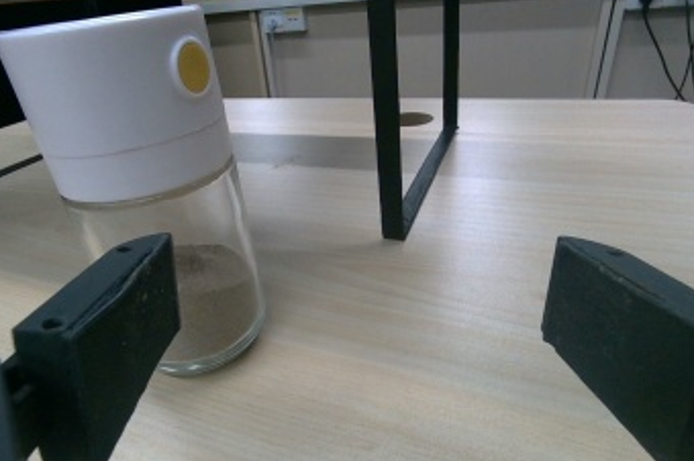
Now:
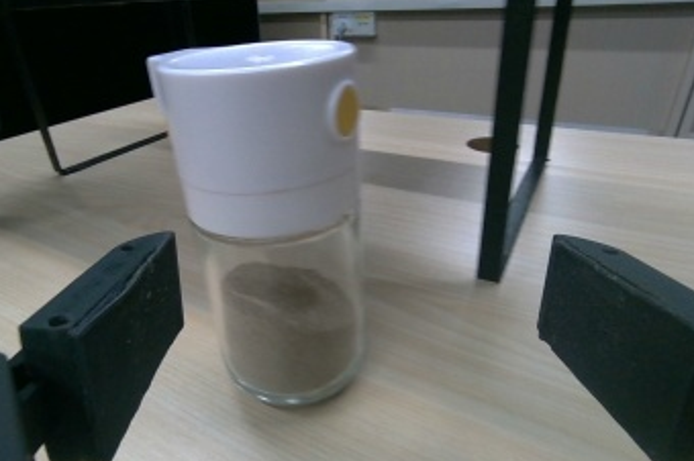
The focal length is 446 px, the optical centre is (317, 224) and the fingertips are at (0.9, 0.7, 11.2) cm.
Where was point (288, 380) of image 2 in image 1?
[186, 346]
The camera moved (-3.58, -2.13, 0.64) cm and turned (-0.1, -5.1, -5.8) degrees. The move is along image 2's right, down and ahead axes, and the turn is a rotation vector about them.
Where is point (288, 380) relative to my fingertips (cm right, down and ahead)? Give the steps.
Same point in image 1: (186, 346)
Lens distortion: small
Corrected for the turn = (186, 346) rotated by (0.1, 5.1, 5.8) degrees = (217, 331)
Shift in x = 217 − 288 = -71 px
Pixels from centre = 217 − 317 = -100 px
Depth = (focal length × move right − pixels from centre × move ahead) / shift = (446 × (-3.58) − (-100) × 0.64) / (-71) = (-1596.68 − (-64)) / (-71) = -1532.68 / (-71) = 21.6 cm
Right of the camera = (x − centre x) × depth / focal length = (288 − 317) × 21.6 / 446 = -1.4 cm
Down from the camera = (y − centre y) × depth / focal length = (380 − 224) × 21.6 / 446 = 7.6 cm
Offset = (right, down, depth) − fingertips = (-1.4, 7.6, 21.6) − (0.9, 0.7, 11.2) = (-2.3, 6.9, 10.4) cm
Would closing now pinch that exact spot? no
